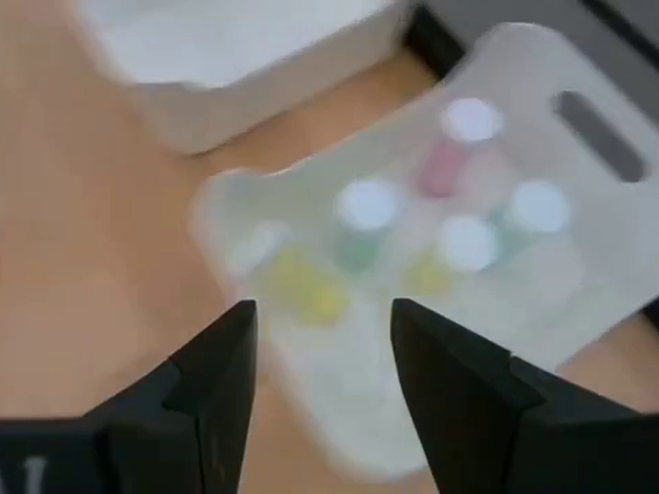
<question>Let me know the depth of point 21,72.</question>
<answer>I'd say 11.3 inches.</answer>
<question>please estimate depth for point 304,382</question>
<answer>9.1 inches, roughly.</answer>
<question>What's the range from the camera to point 457,290?</question>
<answer>Roughly 10.1 inches from the viewpoint.</answer>
<question>Checking: how far is point 569,83 from my camera right now?</question>
<answer>Looks like 9.2 inches.</answer>
<question>Which of these is closer to the viewer: point 475,117 or point 74,140?</question>
<answer>It looks like point 475,117 is nearer.</answer>
